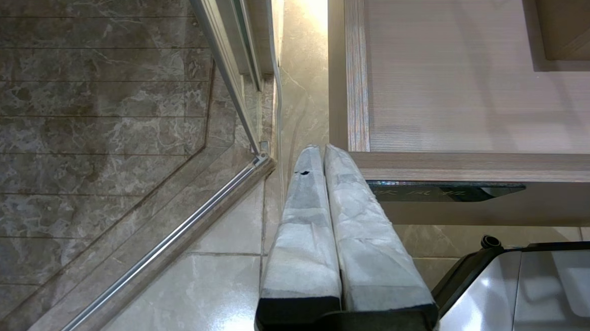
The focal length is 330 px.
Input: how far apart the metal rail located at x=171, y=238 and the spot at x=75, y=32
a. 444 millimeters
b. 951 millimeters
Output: a
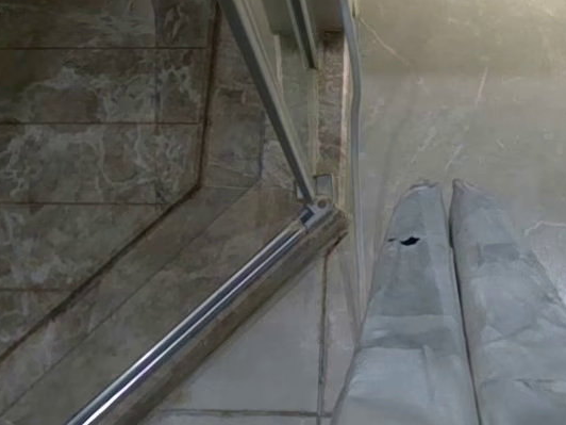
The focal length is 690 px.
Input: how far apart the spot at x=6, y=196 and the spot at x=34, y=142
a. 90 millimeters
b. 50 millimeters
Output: b
